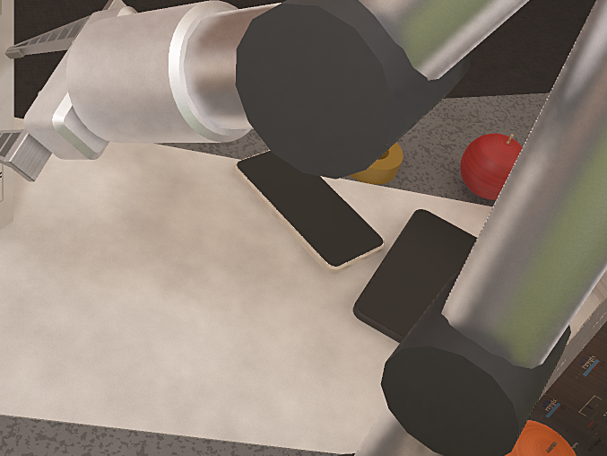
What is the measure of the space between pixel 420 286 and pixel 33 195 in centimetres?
32.0

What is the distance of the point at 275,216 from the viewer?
682mm

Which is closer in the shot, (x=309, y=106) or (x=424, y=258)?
(x=309, y=106)

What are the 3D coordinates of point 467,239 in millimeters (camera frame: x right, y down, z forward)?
(147, 10, 717)

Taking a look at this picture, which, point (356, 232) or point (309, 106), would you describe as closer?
point (309, 106)

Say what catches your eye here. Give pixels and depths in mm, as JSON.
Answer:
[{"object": "phone", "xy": [412, 274], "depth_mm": 668}]

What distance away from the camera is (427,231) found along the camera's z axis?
71.1 cm

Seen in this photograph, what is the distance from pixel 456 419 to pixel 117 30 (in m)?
0.23

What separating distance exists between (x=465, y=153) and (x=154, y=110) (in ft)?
1.56

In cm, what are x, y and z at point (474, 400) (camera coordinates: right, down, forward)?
(7.1, 7.2, 33.1)

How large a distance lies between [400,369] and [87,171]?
40.3 cm

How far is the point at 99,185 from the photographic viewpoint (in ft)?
2.16

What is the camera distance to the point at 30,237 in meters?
0.60

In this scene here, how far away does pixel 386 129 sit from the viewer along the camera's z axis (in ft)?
0.87

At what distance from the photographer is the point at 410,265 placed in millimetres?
675

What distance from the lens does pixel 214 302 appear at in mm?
603

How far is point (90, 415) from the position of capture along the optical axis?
513mm
